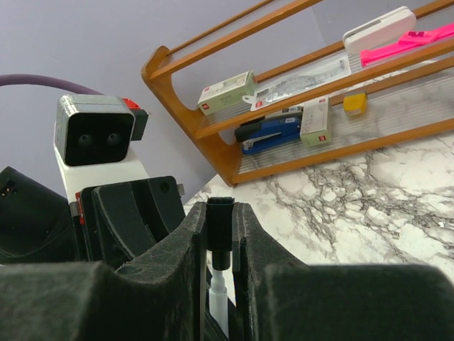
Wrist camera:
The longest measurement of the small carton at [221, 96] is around 0.118m.
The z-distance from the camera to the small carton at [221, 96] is 0.592m.
